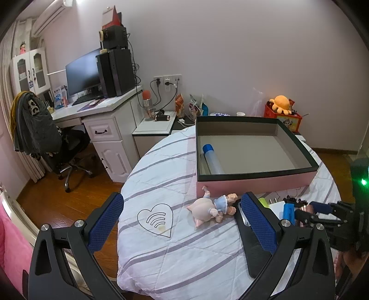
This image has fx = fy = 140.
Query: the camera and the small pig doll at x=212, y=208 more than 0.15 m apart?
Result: yes
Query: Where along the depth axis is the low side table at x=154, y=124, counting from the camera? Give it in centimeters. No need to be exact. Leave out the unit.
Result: 112
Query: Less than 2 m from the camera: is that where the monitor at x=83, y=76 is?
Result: yes
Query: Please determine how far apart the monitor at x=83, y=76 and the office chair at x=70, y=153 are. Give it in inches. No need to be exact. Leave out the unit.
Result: 30
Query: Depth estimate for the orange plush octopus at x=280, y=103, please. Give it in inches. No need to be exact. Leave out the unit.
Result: 36
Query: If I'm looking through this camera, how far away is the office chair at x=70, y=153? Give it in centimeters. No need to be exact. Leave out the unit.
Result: 105
